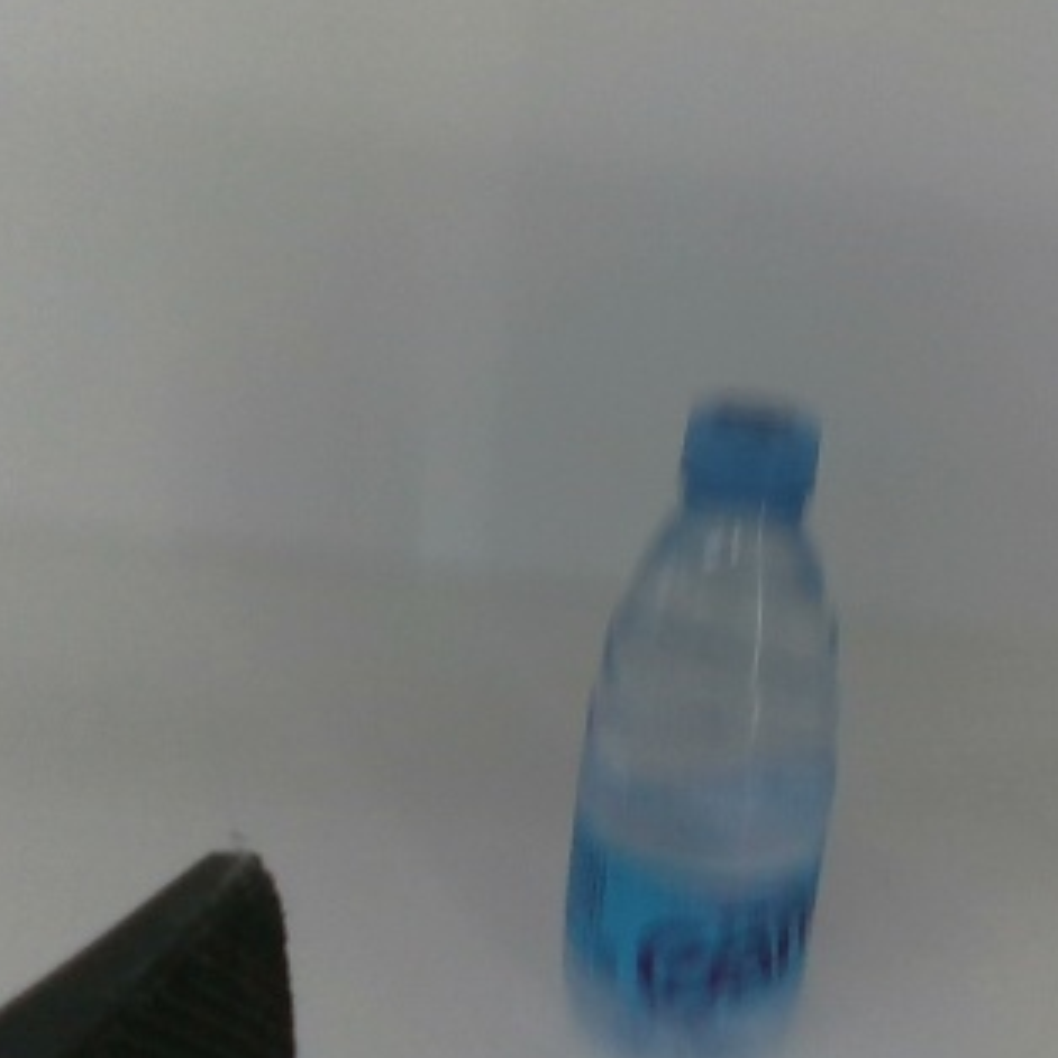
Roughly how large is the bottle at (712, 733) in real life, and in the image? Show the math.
True size ≈ 16.4 cm
Endpoints: (671, 1054), (755, 406)
Apparent size = sqrt((755 - 671)^2 + (1054 - 406)^2) = 653 px
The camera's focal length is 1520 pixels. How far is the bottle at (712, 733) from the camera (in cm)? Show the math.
Depth = focal length * true size / apparent size = 1520 * 16.4 / 653 = 38.2 cm
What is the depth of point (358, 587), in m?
0.63
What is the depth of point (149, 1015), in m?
0.09
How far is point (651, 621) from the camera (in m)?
0.36
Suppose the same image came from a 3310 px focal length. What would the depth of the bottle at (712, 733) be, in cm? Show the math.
Depth = focal length * true size / apparent size = 3310 * 16.4 / 653 = 83.1 cm
